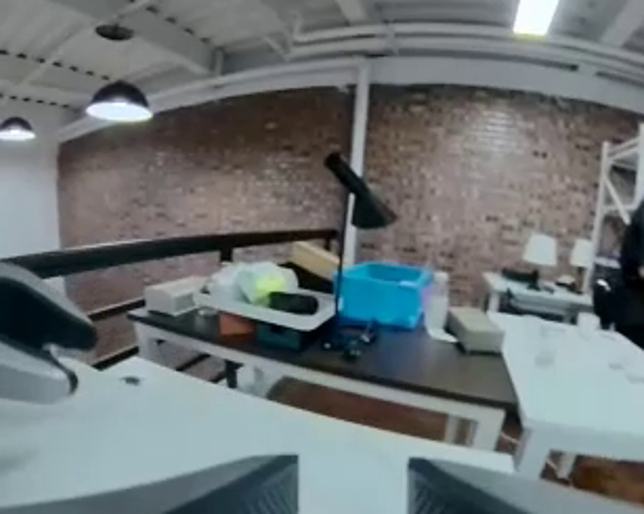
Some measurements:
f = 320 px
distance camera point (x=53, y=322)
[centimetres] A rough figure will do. About 19 cm
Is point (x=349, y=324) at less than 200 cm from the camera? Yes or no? Yes
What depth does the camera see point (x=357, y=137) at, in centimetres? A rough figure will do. About 276 cm
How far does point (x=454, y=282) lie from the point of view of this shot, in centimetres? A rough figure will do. About 264 cm
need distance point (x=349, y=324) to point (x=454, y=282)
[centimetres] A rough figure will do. About 197 cm
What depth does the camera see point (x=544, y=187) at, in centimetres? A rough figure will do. About 231 cm
